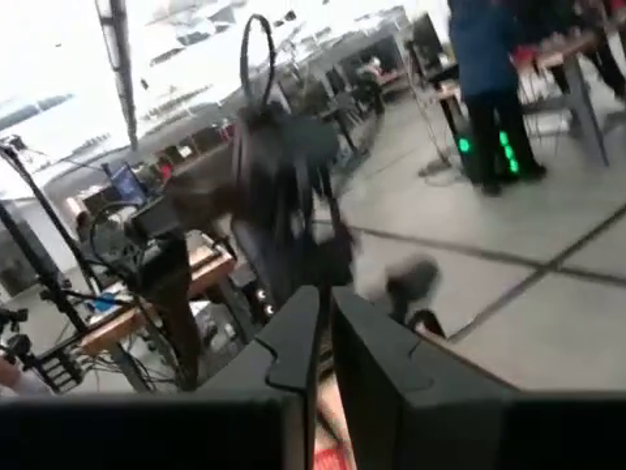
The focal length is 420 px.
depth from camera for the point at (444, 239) Roughly 307.6 centimetres.
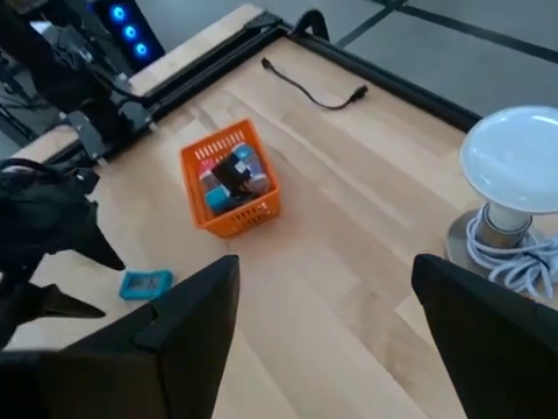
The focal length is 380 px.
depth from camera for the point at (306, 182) Roughly 51.9 centimetres.
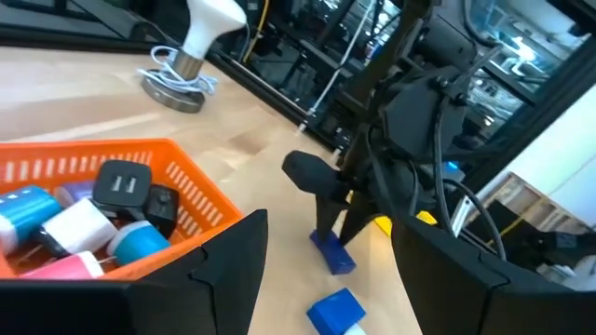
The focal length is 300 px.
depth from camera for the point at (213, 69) Roughly 75.6 centimetres.
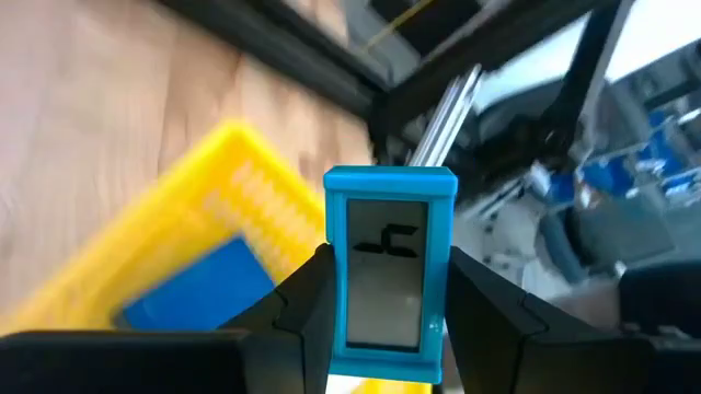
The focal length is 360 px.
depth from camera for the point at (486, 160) Roughly 54.2 centimetres.
